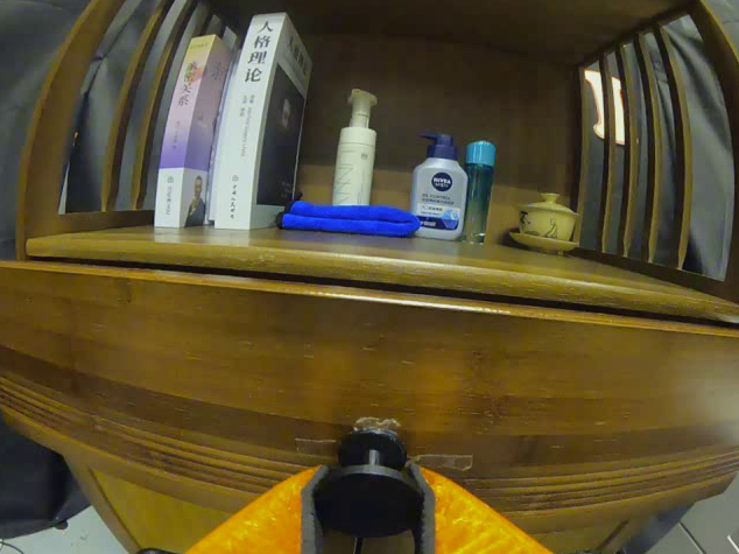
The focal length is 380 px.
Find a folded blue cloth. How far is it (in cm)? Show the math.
Position in the image: (350, 219)
Edge pixels: (283, 214), (419, 224)
Size in the image = sqrt((419 - 283)**2 + (224 - 214)**2) = 136 px
Real size ~ 13.5 cm
Depth = focal length * real size / size in the image = 380 * 13.5 / 136 = 37.7 cm
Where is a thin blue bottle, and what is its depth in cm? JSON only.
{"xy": [480, 190], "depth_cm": 42.1}
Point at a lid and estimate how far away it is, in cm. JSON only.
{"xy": [549, 205], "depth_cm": 42.0}
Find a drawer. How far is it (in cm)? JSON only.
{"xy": [380, 376], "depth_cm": 14.1}
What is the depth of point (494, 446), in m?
0.155
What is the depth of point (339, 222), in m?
0.354
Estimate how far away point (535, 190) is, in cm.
51.0
